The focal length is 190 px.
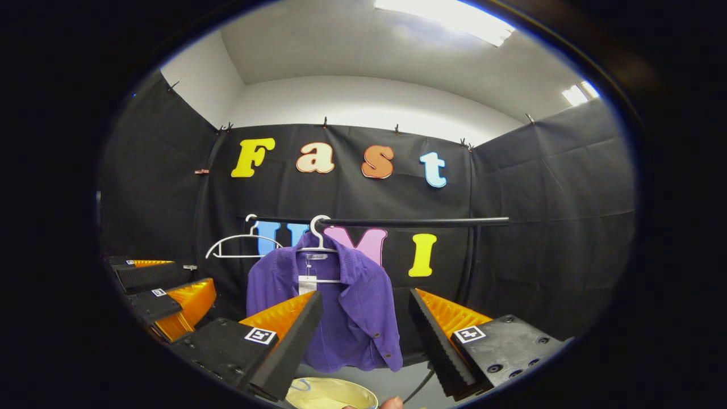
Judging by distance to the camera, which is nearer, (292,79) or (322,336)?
(322,336)

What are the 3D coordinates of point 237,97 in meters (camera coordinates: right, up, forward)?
(-1.435, 1.421, 1.303)

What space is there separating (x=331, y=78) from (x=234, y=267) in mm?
2222

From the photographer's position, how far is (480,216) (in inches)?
41.08

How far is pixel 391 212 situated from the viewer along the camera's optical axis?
1.029 meters

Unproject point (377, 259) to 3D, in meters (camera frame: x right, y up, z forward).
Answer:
(0.071, -0.312, 0.954)

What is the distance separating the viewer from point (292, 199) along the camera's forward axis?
96.5 centimetres

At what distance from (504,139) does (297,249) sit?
1.429 meters

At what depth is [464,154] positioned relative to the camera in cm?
120.7

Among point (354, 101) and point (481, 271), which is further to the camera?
point (354, 101)

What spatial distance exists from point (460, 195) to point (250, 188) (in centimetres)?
134.2

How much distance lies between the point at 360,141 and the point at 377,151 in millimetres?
136

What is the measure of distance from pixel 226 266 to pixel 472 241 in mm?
1599

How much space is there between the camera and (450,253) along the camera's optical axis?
1.029 meters

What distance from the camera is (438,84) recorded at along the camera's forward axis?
1600mm

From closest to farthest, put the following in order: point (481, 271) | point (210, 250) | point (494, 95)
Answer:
point (210, 250)
point (481, 271)
point (494, 95)

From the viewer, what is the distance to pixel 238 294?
2.744 ft

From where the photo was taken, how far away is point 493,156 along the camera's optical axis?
1.034 m

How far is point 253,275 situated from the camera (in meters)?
0.370

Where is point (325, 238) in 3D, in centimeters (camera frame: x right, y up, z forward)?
(-10.1, -8.4, 45.2)

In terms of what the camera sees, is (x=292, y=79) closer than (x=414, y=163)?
No

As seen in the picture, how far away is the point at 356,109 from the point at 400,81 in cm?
83.6

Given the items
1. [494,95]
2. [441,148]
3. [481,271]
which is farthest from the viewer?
[494,95]
